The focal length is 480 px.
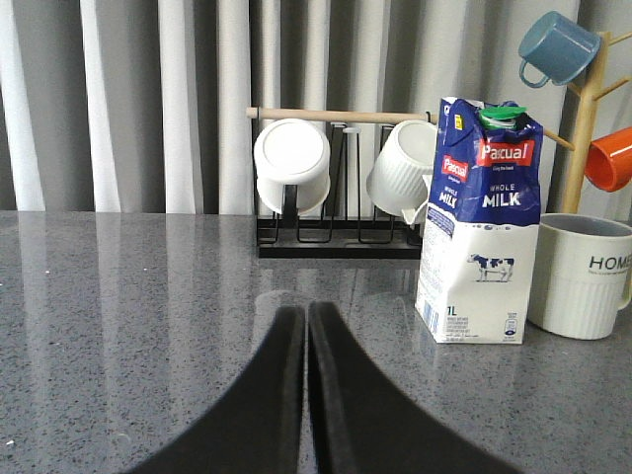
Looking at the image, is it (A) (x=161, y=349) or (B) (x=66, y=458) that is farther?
(A) (x=161, y=349)

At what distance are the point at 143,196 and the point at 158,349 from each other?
0.429 m

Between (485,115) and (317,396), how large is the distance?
327mm

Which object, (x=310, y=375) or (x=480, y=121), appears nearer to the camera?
(x=310, y=375)

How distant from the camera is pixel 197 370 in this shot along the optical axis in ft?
1.173

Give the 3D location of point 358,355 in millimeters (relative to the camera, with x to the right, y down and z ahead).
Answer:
(8, 25, 86)

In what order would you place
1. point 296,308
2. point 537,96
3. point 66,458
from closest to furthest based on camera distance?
point 296,308
point 66,458
point 537,96

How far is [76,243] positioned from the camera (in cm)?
61.2

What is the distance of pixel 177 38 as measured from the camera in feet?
2.239

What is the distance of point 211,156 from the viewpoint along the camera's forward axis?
761 mm

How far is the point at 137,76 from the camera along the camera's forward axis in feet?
2.359

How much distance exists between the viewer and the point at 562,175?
0.794 m

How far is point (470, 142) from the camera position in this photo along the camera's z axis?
37.1 centimetres

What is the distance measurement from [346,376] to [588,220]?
17.82 inches

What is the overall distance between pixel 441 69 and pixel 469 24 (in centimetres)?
8.2

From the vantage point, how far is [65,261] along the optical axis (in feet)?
1.814

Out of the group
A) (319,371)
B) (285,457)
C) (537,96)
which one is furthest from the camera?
(537,96)

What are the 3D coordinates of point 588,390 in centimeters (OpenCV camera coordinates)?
(19.6, 12.7, 35.3)

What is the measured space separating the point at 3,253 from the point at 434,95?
60.9 cm

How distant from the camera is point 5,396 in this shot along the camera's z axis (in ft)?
1.058

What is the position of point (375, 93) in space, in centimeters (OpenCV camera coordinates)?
(8.8, -18.1, 72.0)

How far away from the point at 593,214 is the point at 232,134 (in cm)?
62.3

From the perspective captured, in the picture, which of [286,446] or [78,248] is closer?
[286,446]
